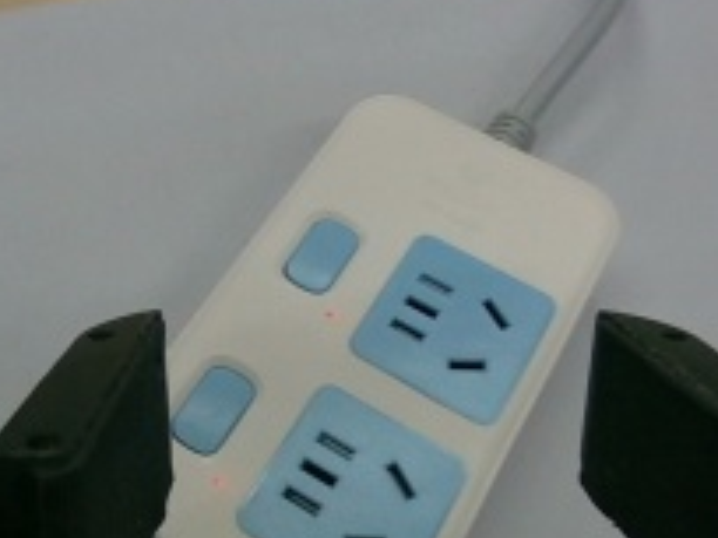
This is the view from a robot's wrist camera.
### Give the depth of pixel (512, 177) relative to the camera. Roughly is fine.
Roughly 18 centimetres from the viewpoint.

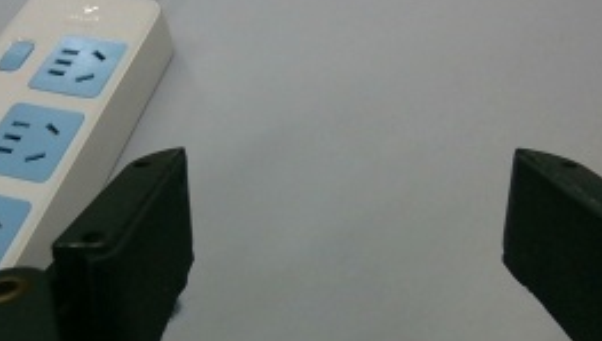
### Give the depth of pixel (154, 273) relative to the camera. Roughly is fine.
Roughly 8 centimetres from the viewpoint.

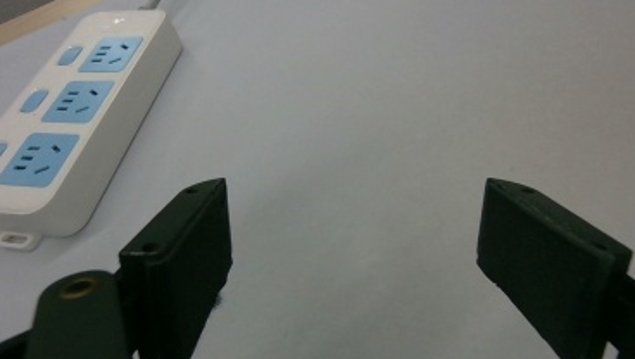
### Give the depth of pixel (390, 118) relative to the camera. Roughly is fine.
Roughly 22 centimetres from the viewpoint.

